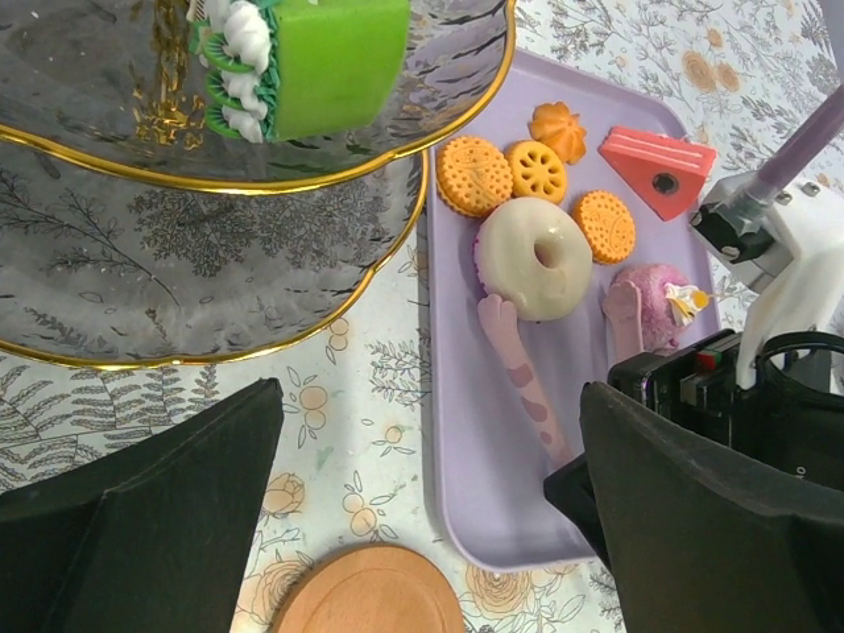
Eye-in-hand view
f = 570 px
[request] Must the jaws be moved left so they line up with the green cake at (303, 56)? Yes or no?
[reply] yes
[request] Estimate how much forward motion is left before the fingertips draw level with the lilac tray at (509, 533). Give it in cm. No need to be exact.
[reply] around 2 cm
[request] Should you shift left or right to be lined up with the lilac tray at (509, 533)?
[reply] right
